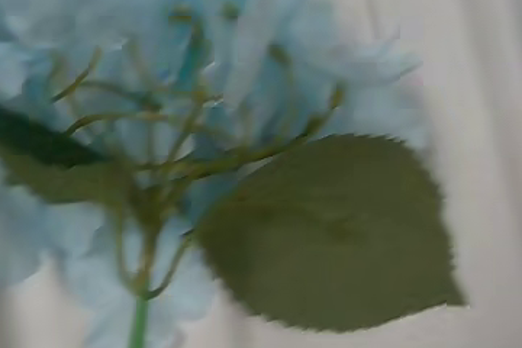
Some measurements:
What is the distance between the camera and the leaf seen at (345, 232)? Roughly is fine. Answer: ~23 centimetres.
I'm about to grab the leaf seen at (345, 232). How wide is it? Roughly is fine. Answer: ~9 centimetres.
